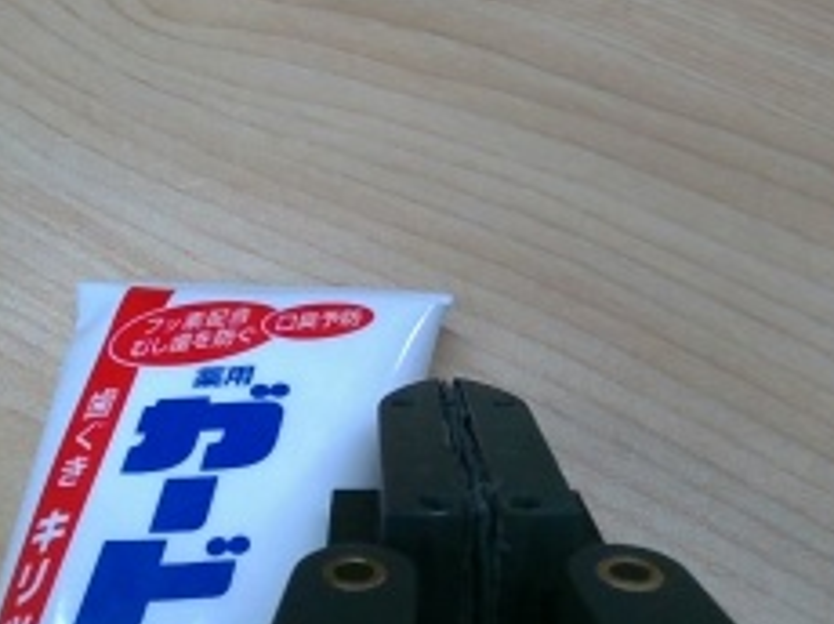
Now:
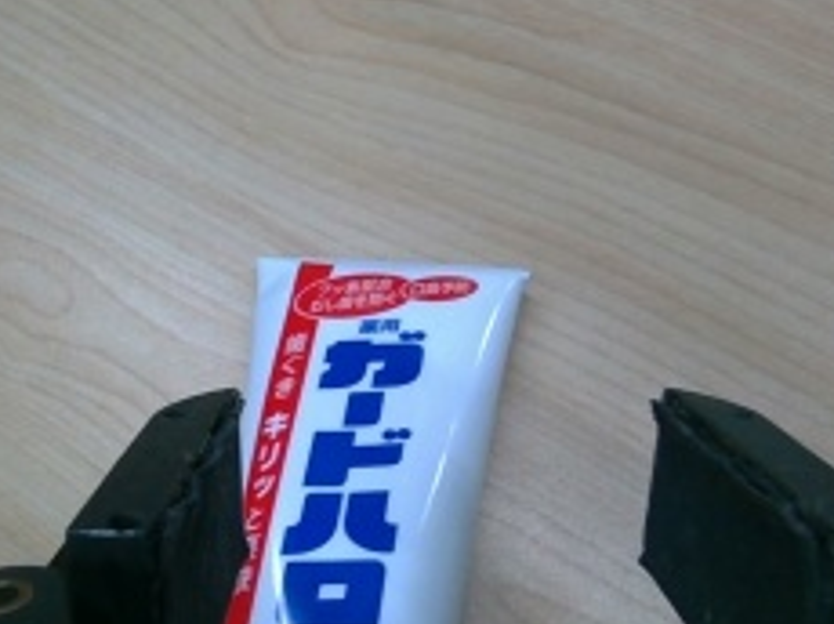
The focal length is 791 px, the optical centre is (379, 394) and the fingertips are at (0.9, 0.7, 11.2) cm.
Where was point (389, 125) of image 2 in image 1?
[279, 110]
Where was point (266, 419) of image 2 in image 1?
[39, 519]
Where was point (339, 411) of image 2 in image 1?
[146, 509]
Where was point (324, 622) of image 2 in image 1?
out of view
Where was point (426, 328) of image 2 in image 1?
[291, 378]
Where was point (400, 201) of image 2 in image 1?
[286, 205]
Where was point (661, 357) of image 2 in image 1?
[638, 413]
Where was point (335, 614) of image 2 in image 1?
out of view
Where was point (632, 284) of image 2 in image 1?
[597, 313]
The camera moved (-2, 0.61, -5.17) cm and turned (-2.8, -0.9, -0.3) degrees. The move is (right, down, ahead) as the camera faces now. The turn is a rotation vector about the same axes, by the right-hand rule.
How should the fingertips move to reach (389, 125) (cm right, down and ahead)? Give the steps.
In image 1: (279, 110)
Lens distortion: small
With the camera's turn undone = (279, 110) rotated by (2.8, 0.9, 0.3) degrees = (291, 66)
Parallax in x = 291 - 389 = -98 px
Pixels from centre = 291 - 379 = -88 px
Depth = (focal length · move right - pixels from centre · move ahead) / parallax = (791 · (-2) - (-88) · (-5.17)) / (-98) = (-1582 - 454.96) / (-98) = -2036.96 / (-98) = 20.8 cm
Right of the camera = (x - centre x) · depth / focal length = (389 - 379) · 20.8 / 791 = 0.3 cm
Down from the camera = (y - centre y) · depth / focal length = (125 - 394) · 20.8 / 791 = -7.1 cm
Offset = (right, down, depth) - fingertips = (0.3, -7.1, 20.8) - (0.9, 0.7, 11.2) = (-0.6, -7.8, 9.6) cm
Would closing now pinch that exact spot? no
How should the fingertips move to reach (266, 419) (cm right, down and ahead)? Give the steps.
In image 1: (39, 519)
Lens distortion: small
With the camera's turn undone = (39, 519) rotated by (2.8, 0.9, 0.3) degrees = (55, 477)
Parallax in x = 55 - 266 = -211 px
Pixels from centre = 55 - 379 = -324 px
Depth = (focal length · move right - pixels from centre · move ahead) / parallax = (791 · (-2) - (-324) · (-5.17)) / (-211) = (-1582 - 1675.08) / (-211) = -3257.08 / (-211) = 15.4 cm
Right of the camera = (x - centre x) · depth / focal length = (266 - 379) · 15.4 / 791 = -2.2 cm
Down from the camera = (y - centre y) · depth / focal length = (419 - 394) · 15.4 / 791 = 0.5 cm
Offset = (right, down, depth) - fingertips = (-2.2, 0.5, 15.4) - (0.9, 0.7, 11.2) = (-3.1, -0.2, 4.2) cm
Would closing now pinch that exact spot? no
